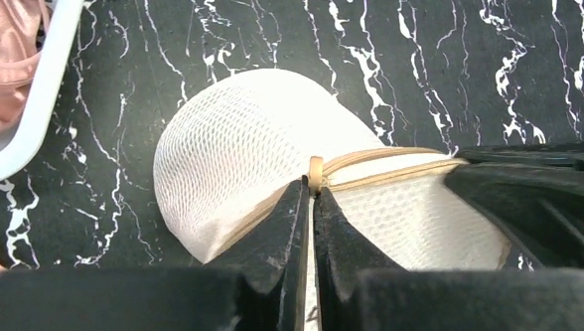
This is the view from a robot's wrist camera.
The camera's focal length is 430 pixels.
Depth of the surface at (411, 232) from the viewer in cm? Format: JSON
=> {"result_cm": 19}
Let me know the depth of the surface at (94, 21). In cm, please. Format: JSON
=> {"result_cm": 35}
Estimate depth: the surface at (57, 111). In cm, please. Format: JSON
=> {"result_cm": 35}
